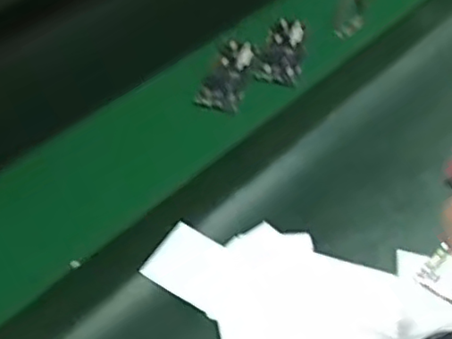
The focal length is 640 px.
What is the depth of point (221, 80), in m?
0.675
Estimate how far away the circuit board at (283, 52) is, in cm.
71.4
